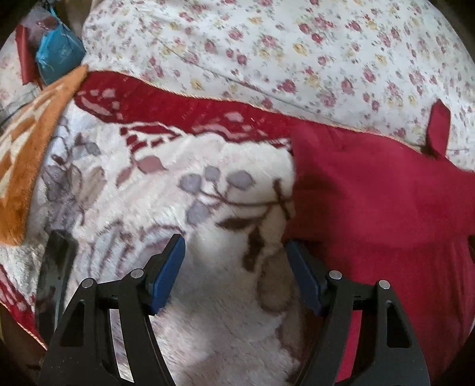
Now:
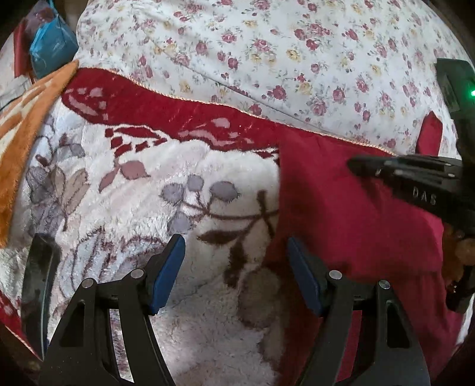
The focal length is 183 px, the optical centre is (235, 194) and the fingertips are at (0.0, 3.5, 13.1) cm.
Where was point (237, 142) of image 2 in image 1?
[252, 135]
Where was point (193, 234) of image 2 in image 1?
[211, 221]
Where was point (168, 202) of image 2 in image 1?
[187, 192]
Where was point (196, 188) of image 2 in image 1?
[213, 178]
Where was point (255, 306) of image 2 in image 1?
[273, 290]
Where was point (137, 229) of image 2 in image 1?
[156, 218]
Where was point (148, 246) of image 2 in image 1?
[167, 234]
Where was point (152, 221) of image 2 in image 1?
[171, 211]
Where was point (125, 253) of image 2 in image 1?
[144, 242]
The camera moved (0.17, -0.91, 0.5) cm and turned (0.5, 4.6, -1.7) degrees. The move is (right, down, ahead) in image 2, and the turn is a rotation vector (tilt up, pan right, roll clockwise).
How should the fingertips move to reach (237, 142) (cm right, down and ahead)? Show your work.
Match in image 1: (252, 135)
Lens distortion: small
Corrected for the turn = (252, 135) rotated by (-0.5, -4.6, 1.7) degrees = (239, 137)
Shift in y = 137 - 142 = -5 px, too small to triangulate
Depth by eye ≈ 23.3 cm
Right of the camera ≈ 0.4 cm
Down from the camera ≈ -6.9 cm
Offset = (right, down, depth) - fingertips = (0.4, -6.9, 23.3) - (0.0, 3.5, 13.1) = (0.4, -10.4, 10.2) cm
Would the fingertips close on that exact spot? no
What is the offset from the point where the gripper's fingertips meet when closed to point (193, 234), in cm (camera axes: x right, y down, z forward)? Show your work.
Match in image 1: (211, 221)
Lens distortion: too large to triangulate
Depth by eye ≈ 14.5 cm
Right of the camera ≈ -3.5 cm
Down from the camera ≈ 3.3 cm
Offset = (right, down, depth) - fingertips = (-3.5, 3.3, 14.5) - (0.0, 3.5, 13.1) = (-3.5, -0.2, 1.4) cm
Would the fingertips close on that exact spot? maybe
